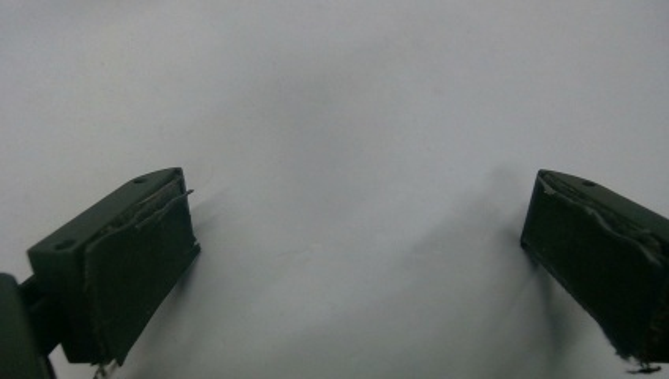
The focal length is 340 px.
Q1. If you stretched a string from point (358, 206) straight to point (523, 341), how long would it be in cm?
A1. 6 cm

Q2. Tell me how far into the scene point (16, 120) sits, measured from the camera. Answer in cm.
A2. 11 cm

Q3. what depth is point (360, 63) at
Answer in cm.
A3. 12 cm

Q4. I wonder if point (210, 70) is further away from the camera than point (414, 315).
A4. Yes

